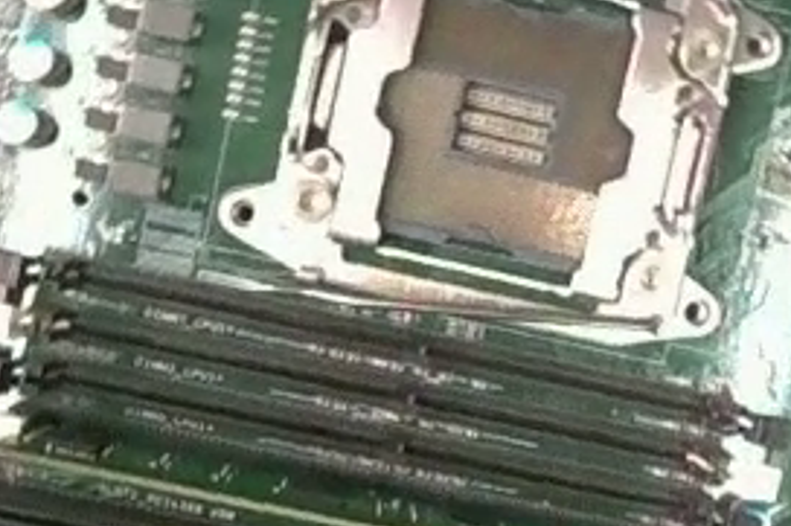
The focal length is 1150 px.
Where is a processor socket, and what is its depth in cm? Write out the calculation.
Pixel: (504, 108)
Edge pixels: (298, 83), (707, 170)
Size in pixels = √((707 - 298)² + (170 - 83)²) = 418 px
Actual size ≈ 8.3 cm
Distance = focal length · actual size / size in pixels = 1150 · 8.3 / 418 = 22.8 cm
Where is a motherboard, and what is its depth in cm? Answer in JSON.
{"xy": [376, 143], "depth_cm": 22.5}
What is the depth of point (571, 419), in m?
0.234
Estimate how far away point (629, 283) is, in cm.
23.0
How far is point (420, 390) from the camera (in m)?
0.230
